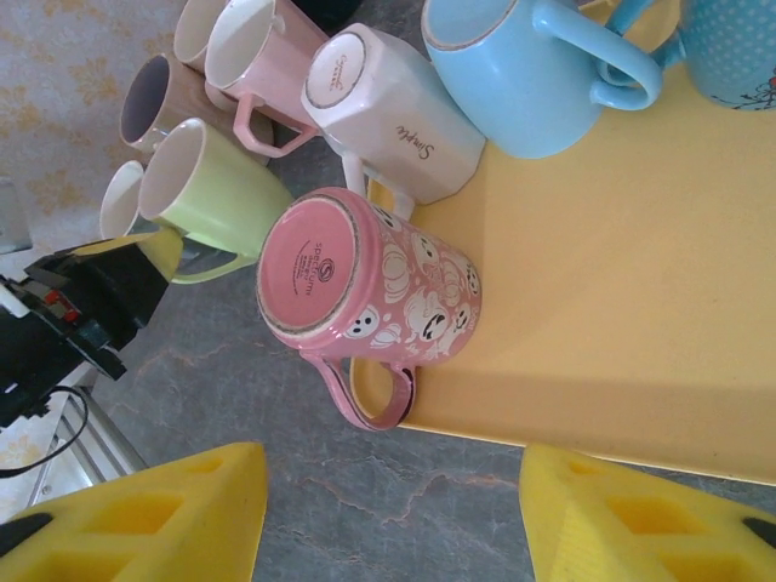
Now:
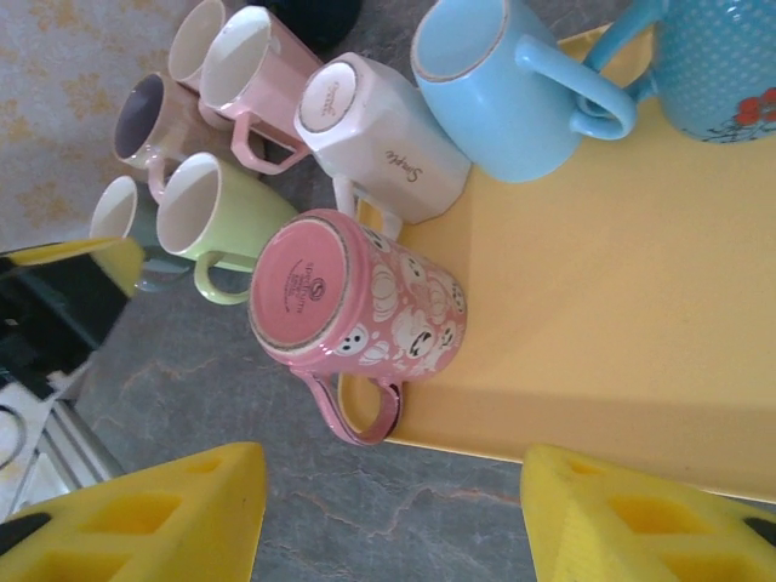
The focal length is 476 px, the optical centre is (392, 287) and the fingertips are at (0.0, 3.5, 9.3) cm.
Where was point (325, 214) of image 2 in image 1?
[334, 192]
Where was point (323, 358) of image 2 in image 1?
[332, 341]
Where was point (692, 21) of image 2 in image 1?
out of view
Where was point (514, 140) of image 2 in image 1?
[531, 112]
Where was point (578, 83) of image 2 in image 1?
[600, 47]
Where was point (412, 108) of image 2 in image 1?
[424, 81]
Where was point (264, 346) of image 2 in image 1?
[273, 329]
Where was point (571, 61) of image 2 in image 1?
[593, 24]
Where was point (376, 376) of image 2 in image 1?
[388, 360]
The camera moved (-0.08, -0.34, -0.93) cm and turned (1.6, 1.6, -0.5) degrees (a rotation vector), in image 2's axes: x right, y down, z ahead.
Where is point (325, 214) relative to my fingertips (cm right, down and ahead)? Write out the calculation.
In image 1: (334, 192)
Lens distortion: small
Corrected for the turn = (334, 192) rotated by (-1.6, -1.6, 0.5) degrees = (322, 205)
Parallax in y = 205 - 214 = -9 px, too small to triangulate
Depth by eye ≈ 25.1 cm
Right of the camera = (x - centre x) · depth / focal length = (325 - 392) · 25.1 / 476 = -3.5 cm
Down from the camera = (y - centre y) · depth / focal length = (214 - 287) · 25.1 / 476 = -3.8 cm
From the fingertips = (right, down, depth) - fingertips = (-3.5, -3.8, 25.1) - (0.0, 3.5, 9.3) = (-3.5, -7.3, 15.8) cm
Between the fingers? no
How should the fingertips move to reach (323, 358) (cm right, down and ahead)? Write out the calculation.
In image 1: (332, 341)
Lens distortion: small
Corrected for the turn = (332, 341) rotated by (-1.6, -1.6, 0.5) degrees = (318, 354)
Parallax in x = 318 - 323 = -5 px, too small to triangulate
Depth by eye ≈ 23.7 cm
Right of the camera = (x - centre x) · depth / focal length = (323 - 392) · 23.7 / 476 = -3.4 cm
Down from the camera = (y - centre y) · depth / focal length = (358 - 287) · 23.7 / 476 = 3.5 cm
From the fingertips = (right, down, depth) - fingertips = (-3.4, 3.5, 23.7) - (0.0, 3.5, 9.3) = (-3.4, 0.0, 14.4) cm
Between the fingers? no
